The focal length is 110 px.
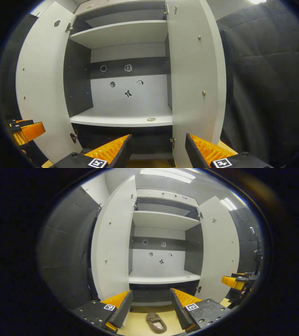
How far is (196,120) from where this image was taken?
0.163 meters

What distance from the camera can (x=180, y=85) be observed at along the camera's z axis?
260 mm

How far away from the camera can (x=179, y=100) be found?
273 mm

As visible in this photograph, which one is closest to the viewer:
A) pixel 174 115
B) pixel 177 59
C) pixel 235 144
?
pixel 177 59

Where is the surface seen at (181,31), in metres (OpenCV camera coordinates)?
(0.070, -0.142, 0.217)

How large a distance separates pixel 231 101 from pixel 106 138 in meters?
1.077

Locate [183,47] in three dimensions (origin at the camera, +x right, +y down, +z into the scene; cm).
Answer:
(7.3, -9.3, 21.6)

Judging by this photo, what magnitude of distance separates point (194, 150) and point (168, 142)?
1.513ft

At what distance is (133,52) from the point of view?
2.126 feet

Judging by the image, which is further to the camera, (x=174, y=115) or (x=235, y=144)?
(x=235, y=144)

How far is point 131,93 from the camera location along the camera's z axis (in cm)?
65.8

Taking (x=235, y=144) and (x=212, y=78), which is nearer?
(x=212, y=78)

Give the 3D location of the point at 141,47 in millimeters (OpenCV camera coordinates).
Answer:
(-54, -259, 646)

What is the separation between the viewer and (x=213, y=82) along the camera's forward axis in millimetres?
114

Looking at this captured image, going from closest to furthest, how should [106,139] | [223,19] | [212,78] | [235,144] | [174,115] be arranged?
[212,78] < [174,115] < [106,139] < [235,144] < [223,19]

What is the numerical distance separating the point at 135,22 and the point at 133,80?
38.7 cm

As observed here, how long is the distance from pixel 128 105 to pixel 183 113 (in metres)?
0.479

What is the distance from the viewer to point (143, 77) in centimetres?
65.2

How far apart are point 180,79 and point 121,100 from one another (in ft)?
1.641

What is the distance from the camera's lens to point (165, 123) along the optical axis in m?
0.363

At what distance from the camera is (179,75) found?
26.5cm

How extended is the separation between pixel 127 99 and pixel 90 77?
0.308 metres
